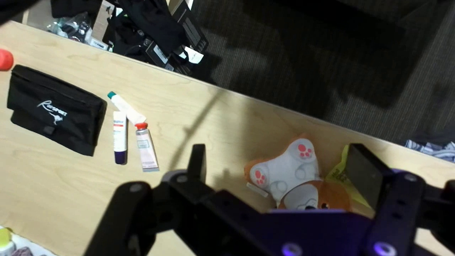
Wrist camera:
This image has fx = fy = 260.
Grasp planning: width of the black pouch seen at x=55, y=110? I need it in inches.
4.0 inches
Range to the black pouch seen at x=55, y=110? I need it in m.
0.428 meters
